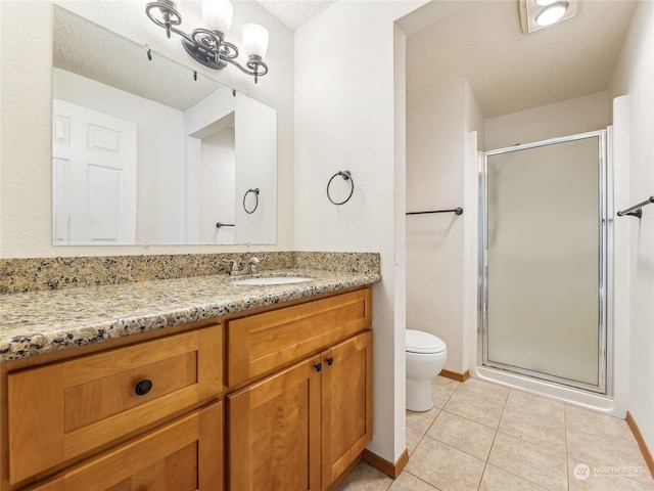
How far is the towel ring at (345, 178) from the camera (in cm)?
142.9
